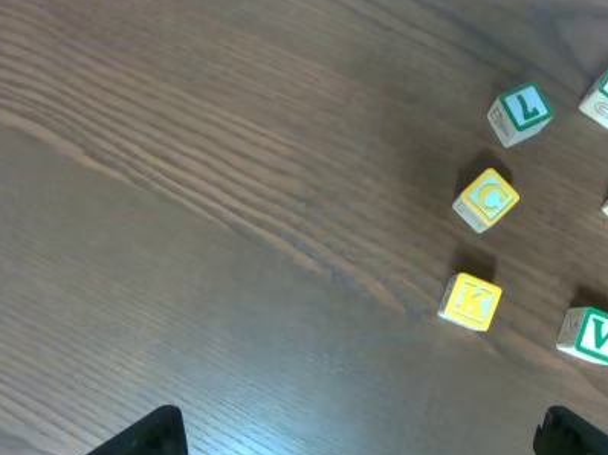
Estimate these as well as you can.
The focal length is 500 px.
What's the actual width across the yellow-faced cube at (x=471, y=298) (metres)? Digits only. 0.03
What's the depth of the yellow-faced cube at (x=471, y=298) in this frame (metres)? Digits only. 0.32
